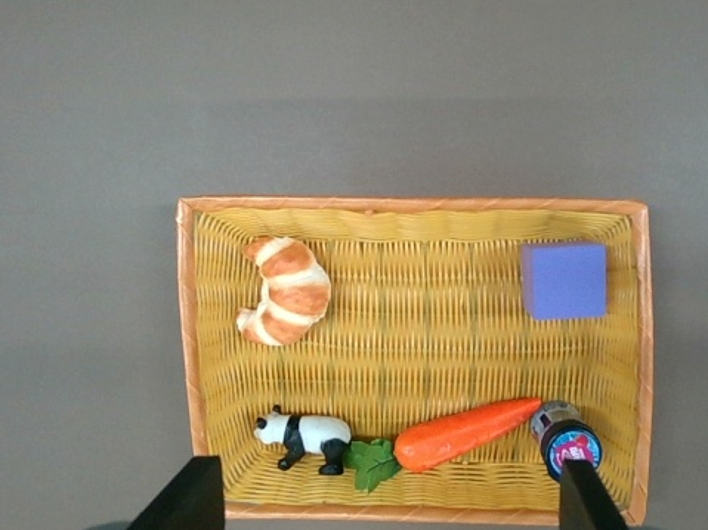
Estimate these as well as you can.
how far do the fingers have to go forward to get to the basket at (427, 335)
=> Roughly 37.9 cm
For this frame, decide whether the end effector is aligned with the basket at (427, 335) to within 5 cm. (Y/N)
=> Y
